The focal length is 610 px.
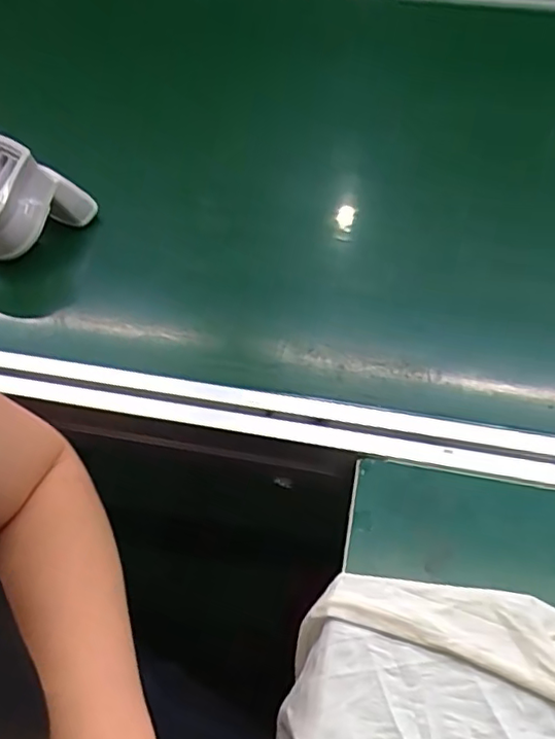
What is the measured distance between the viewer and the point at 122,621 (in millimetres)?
331

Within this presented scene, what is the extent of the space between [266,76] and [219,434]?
836 millimetres

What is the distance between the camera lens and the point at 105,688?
28.6 centimetres

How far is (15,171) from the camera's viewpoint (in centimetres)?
53.0

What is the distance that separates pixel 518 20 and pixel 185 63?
537 millimetres

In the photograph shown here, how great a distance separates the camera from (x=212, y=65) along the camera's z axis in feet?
3.553

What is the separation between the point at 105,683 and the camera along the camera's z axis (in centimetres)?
28.8

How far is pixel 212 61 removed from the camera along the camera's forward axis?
1.079 m

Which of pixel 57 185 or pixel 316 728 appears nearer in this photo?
pixel 316 728

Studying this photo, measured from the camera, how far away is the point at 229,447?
0.446 metres

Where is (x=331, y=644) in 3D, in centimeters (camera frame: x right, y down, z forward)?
(3.1, 16.0, 34.5)

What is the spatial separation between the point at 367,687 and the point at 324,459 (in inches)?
5.77

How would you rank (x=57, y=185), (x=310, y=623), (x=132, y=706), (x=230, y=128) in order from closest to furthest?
(x=132, y=706)
(x=310, y=623)
(x=57, y=185)
(x=230, y=128)

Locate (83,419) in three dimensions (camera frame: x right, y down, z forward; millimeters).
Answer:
(-148, 39, 460)

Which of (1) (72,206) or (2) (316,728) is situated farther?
(1) (72,206)

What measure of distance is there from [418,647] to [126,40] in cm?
104.0

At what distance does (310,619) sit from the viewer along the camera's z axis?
14.47 inches

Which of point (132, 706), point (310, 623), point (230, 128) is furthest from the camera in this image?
point (230, 128)

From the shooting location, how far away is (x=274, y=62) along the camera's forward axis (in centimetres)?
103.6

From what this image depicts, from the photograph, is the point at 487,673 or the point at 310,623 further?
the point at 310,623

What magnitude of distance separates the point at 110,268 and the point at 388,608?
38.75 inches

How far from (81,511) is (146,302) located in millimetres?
841

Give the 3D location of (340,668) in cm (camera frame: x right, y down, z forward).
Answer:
(3.5, 16.8, 33.2)
